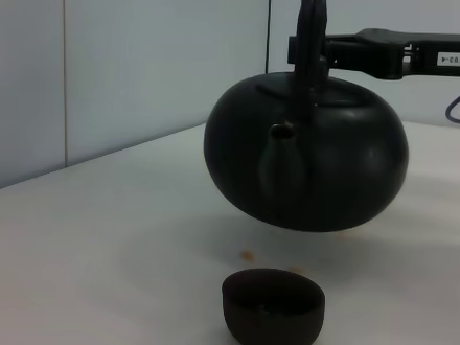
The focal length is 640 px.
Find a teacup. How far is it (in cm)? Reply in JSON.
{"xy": [273, 305], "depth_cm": 33.6}
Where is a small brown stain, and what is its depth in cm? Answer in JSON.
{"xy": [244, 255], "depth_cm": 44.0}
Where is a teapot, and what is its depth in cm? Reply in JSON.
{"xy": [305, 154], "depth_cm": 35.7}
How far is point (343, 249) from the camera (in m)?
0.451
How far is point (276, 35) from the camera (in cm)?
94.1
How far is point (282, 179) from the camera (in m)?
0.360
